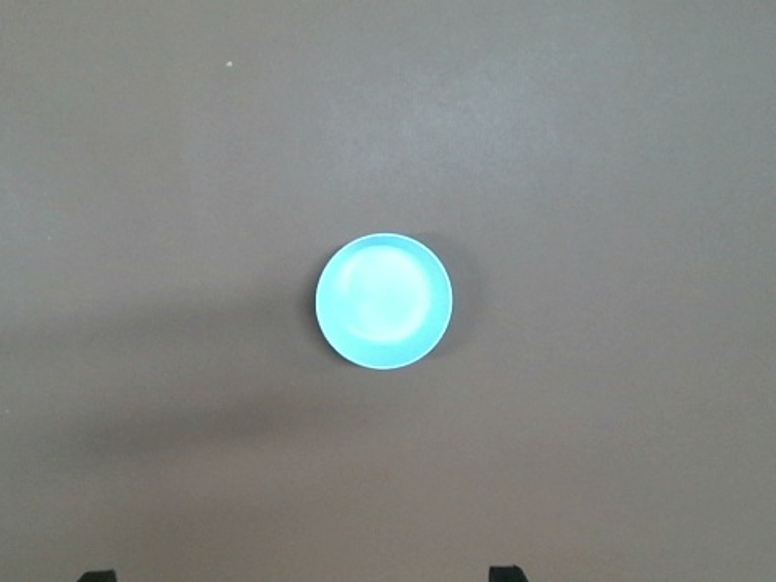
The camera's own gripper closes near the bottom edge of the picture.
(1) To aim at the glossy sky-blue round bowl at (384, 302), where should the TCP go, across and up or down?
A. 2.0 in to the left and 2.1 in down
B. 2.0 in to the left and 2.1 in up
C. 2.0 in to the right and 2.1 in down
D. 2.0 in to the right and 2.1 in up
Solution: D
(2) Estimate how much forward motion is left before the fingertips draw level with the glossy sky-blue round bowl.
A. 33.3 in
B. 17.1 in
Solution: B
